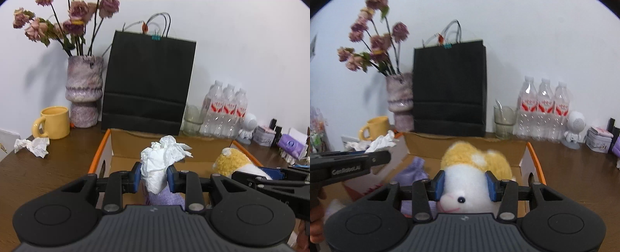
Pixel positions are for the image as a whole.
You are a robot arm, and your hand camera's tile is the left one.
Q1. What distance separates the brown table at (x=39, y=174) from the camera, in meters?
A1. Around 0.219 meters

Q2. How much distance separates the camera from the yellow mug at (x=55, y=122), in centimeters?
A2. Around 33.6 centimeters

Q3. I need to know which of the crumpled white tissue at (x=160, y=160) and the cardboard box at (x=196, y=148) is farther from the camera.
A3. The cardboard box

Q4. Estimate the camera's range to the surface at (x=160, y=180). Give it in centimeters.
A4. Around 12.2 centimeters

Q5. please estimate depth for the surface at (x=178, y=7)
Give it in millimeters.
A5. Around 400 millimeters

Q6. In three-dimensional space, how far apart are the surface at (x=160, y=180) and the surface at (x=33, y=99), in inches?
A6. Around 28.1 inches

